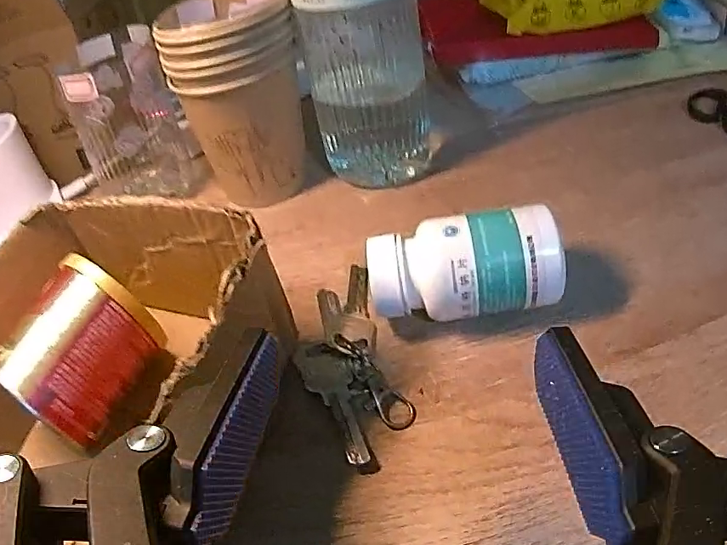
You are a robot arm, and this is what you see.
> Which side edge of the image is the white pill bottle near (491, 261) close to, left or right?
right
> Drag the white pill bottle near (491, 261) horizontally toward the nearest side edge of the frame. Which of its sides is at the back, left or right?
left
